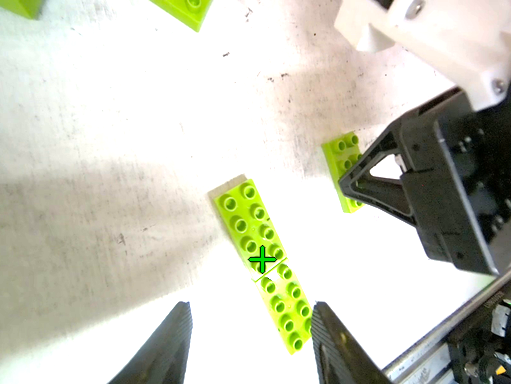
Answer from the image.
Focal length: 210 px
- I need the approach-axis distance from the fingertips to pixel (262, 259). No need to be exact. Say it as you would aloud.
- Fifty-five millimetres.
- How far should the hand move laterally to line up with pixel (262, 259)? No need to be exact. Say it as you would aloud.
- Right by seven millimetres.
